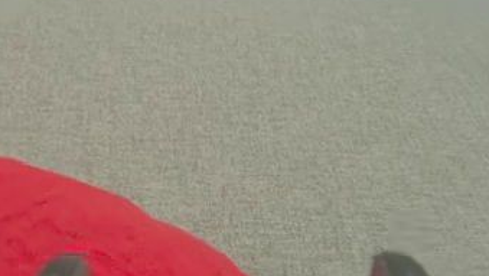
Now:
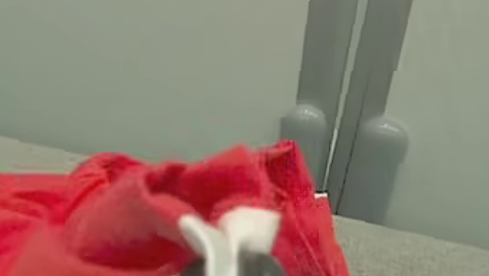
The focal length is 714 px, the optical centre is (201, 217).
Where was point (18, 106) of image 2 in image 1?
out of view
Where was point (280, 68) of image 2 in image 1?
out of view
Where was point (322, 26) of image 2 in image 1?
out of view
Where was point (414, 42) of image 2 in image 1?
out of view
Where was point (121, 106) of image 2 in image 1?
out of view
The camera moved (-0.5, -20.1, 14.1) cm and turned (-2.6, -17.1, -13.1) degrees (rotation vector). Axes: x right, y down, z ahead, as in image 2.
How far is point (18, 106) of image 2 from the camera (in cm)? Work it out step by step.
Same point in image 1: out of view, so can't triangulate
Estimated depth ≈ 69.3 cm
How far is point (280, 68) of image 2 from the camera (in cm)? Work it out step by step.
Same point in image 1: out of view, so can't triangulate
Estimated depth ≈ 58.3 cm
